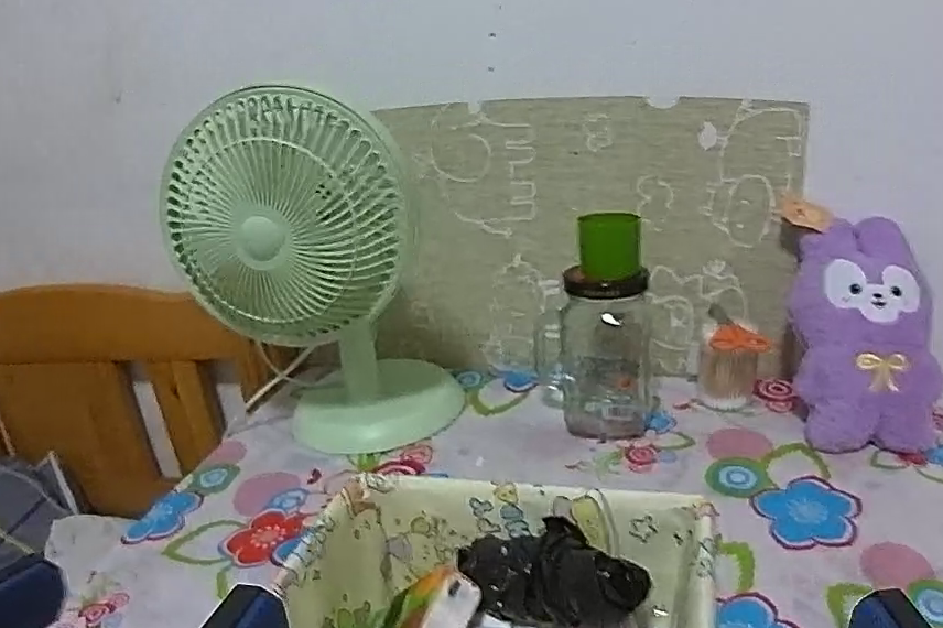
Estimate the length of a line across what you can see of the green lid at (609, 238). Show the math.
True span ≈ 5.5 cm
Endpoints: (609, 213), (609, 281)
Span in the image = 281 - 213 = 68 px
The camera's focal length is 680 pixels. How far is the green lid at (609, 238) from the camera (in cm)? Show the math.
Distance = focal length * true span / span in the image = 680 * 5.5 / 68 = 55.0 cm
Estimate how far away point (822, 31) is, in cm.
53.2
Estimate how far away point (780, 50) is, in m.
0.548
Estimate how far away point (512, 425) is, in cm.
62.0
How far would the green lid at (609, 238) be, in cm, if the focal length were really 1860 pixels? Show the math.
Distance = focal length * true span / span in the image = 1860 * 5.5 / 68 = 150.4 cm
